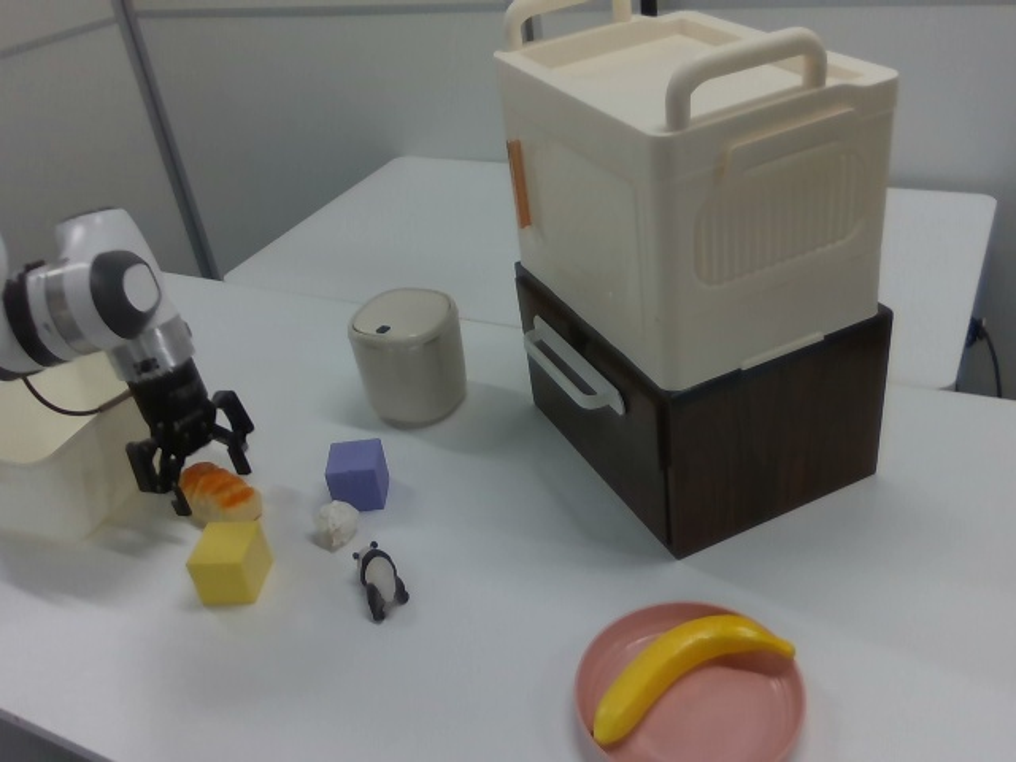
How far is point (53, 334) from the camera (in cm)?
92.9
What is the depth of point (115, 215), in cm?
100.7
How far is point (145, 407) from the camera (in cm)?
106.9
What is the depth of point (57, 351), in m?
0.94
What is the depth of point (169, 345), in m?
1.05
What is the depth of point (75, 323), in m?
0.93
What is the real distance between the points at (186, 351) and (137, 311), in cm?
11.9
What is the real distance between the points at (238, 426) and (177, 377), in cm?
13.1
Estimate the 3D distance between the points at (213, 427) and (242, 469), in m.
0.07
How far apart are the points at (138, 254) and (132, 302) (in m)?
0.09
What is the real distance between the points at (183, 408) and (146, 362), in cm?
6.7
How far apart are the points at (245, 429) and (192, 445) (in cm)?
7.4
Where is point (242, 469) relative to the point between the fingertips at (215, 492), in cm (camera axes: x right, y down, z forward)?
2.5, -2.6, 2.6
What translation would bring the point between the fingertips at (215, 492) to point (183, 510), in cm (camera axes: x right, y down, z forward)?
-2.3, 1.5, -4.3
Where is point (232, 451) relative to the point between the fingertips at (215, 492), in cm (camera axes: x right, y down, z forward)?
1.5, -4.8, 2.0
